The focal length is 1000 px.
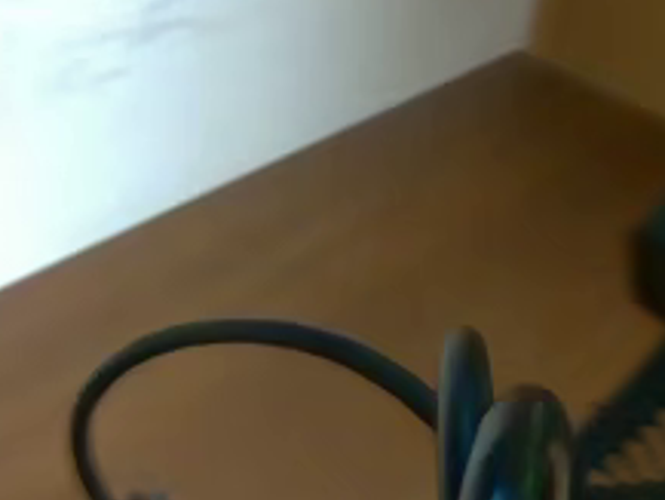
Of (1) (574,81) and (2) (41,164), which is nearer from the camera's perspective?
(2) (41,164)

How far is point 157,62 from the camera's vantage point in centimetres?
65.5

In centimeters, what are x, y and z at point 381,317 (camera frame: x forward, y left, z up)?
(64.4, -3.3, -4.4)

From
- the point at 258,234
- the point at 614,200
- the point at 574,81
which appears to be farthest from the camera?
the point at 574,81

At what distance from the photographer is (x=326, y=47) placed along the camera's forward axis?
774 mm

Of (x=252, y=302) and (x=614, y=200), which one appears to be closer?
(x=252, y=302)

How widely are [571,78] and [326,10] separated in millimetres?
318

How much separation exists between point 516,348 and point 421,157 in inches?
9.11

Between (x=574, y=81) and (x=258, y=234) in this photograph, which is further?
(x=574, y=81)

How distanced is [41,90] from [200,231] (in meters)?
0.149

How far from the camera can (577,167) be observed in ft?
2.724

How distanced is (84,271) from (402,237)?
8.45 inches

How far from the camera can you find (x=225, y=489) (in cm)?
52.1

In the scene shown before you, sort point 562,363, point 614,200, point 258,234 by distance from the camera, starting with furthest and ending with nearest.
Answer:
point 614,200 > point 258,234 > point 562,363

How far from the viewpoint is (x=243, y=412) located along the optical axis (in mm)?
568

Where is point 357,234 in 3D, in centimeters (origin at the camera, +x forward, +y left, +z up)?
(72.0, -2.0, 1.0)

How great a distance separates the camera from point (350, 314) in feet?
2.115

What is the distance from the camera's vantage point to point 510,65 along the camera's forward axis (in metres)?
0.972

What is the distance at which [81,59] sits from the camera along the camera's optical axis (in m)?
0.610

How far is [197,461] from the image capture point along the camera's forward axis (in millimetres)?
536

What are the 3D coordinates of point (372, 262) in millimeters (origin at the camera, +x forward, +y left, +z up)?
(693, -29, -9)

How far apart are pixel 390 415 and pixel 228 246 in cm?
18.3

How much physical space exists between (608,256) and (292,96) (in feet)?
0.857
